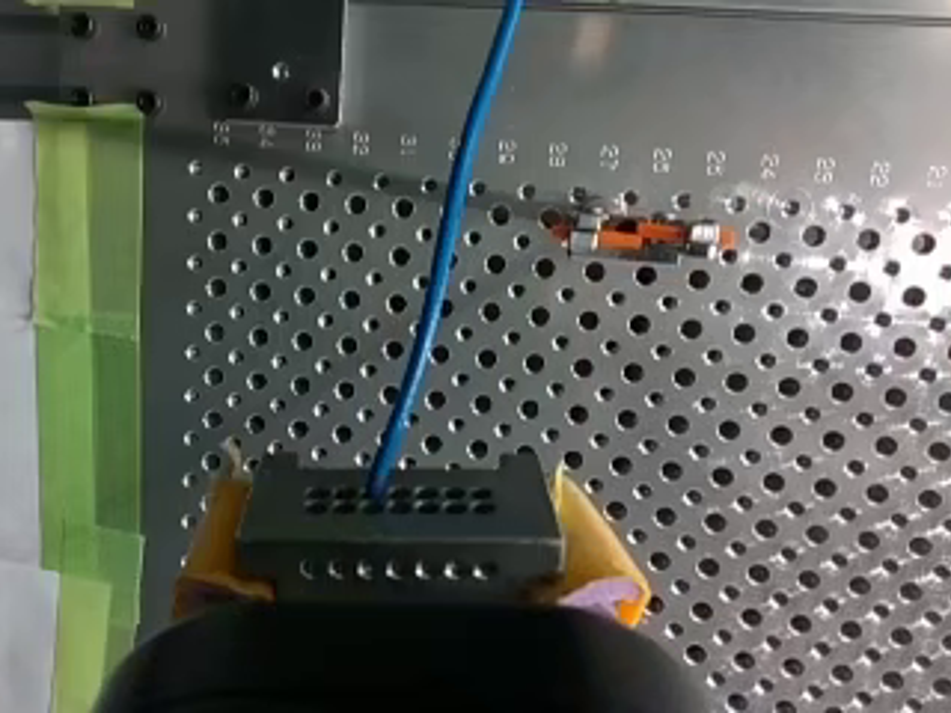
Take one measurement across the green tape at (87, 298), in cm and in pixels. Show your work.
Physical size: about 4.9 cm
Edges: (41, 408), (142, 407)
Size in the image = sqrt((142 - 41)^2 + (408 - 407)^2) = 101 px
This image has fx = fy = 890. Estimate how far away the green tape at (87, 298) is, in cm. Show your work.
Distance from the camera = focal length * physical size / size in the image = 890 * 4.9 / 101 = 43.2 cm
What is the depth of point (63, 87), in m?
0.383
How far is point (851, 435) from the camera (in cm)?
35.9
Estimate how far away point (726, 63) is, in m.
0.340
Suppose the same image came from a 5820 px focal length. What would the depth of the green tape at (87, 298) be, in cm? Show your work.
Distance from the camera = focal length * physical size / size in the image = 5820 * 4.9 / 101 = 282.4 cm
